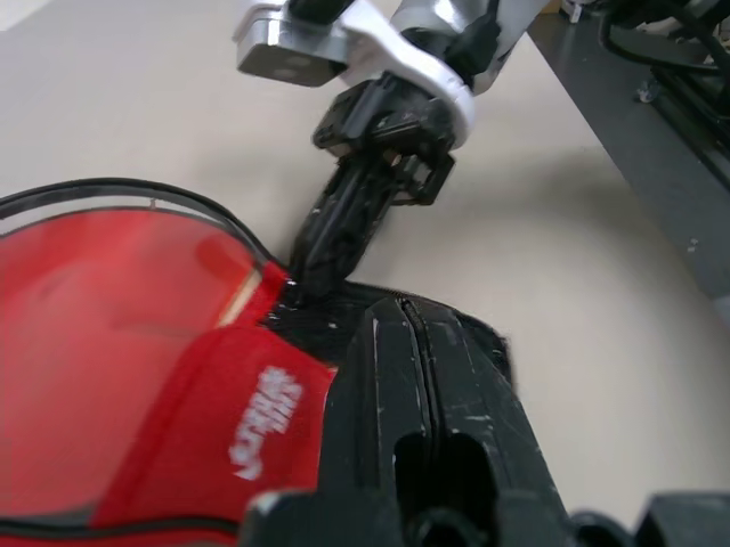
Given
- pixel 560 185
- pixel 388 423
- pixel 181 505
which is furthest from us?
pixel 560 185

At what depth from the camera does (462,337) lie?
0.252ft

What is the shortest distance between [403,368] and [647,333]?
0.670 feet

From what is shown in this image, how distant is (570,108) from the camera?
0.374 metres

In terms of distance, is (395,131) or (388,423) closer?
(388,423)

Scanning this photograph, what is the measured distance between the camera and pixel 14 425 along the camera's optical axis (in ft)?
0.603

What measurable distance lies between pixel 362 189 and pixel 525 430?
153 millimetres

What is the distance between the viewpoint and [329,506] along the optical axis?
0.171 feet

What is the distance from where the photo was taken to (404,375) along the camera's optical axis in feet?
0.220

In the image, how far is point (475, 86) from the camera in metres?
0.213

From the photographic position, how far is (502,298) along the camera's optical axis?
237 millimetres

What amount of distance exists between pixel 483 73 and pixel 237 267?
5.76 inches

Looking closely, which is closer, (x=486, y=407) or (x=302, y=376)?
(x=486, y=407)

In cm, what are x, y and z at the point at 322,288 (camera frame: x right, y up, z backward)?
(-1.9, -0.6, -20.2)

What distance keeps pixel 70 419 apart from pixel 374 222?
15.9cm

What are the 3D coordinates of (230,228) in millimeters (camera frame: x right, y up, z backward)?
(-68, 24, -228)

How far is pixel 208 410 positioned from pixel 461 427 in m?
0.123

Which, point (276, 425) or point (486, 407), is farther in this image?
point (276, 425)

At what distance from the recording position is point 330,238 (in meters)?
0.200

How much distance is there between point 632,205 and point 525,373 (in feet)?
0.518

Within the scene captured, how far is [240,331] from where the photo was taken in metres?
0.180

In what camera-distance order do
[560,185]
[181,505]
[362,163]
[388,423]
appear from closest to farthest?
[388,423] → [181,505] → [362,163] → [560,185]

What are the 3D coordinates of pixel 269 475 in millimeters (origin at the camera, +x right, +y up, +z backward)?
(-32, -66, -148)
